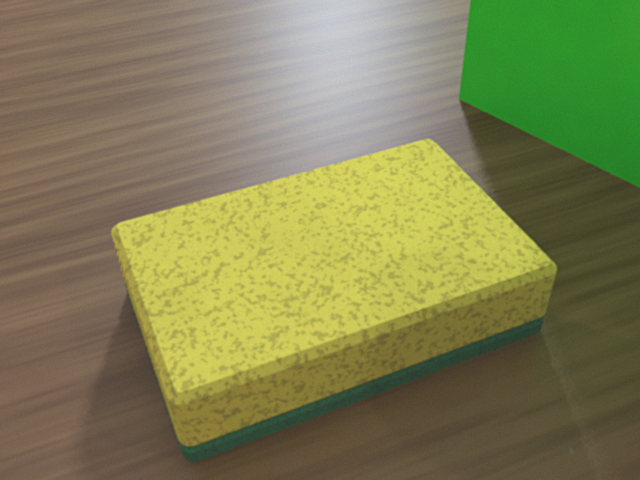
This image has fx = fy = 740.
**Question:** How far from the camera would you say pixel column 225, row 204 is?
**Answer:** 219 mm.

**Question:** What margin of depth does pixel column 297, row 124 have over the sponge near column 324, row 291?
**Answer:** 108 mm.

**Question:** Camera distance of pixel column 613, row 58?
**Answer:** 249 mm.

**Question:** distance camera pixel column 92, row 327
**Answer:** 220 mm.

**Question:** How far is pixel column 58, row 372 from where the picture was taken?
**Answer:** 207 mm.

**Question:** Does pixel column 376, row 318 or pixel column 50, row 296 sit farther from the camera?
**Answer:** Pixel column 50, row 296.

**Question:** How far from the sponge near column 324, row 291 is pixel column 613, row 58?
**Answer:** 135 mm.

